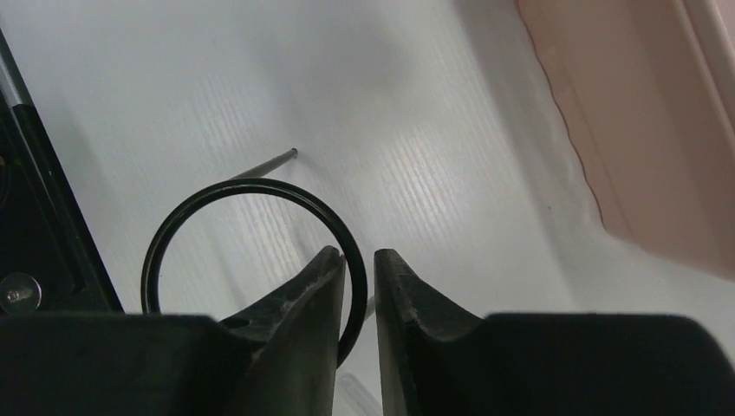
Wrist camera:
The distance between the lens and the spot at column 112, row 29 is 256 millimetres.
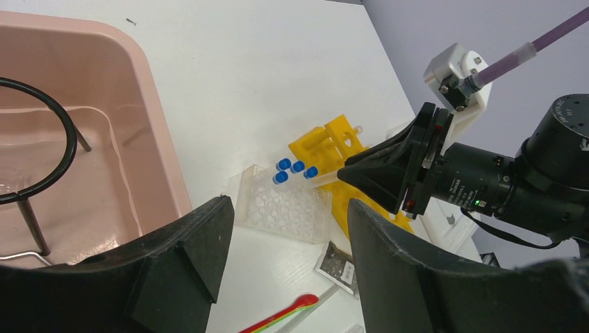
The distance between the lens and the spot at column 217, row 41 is 452 millimetres.
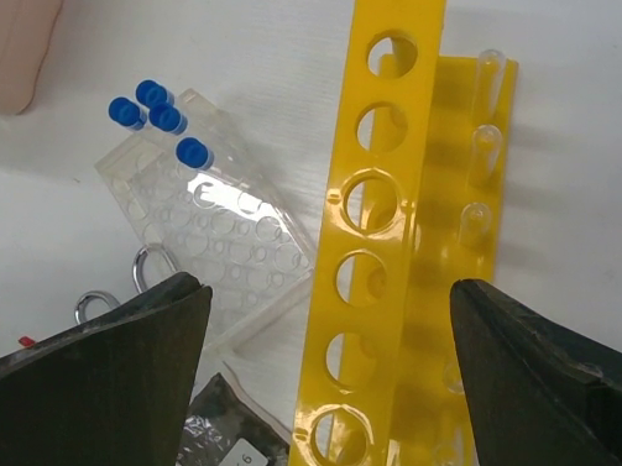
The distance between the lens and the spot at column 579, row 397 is 72 millimetres.
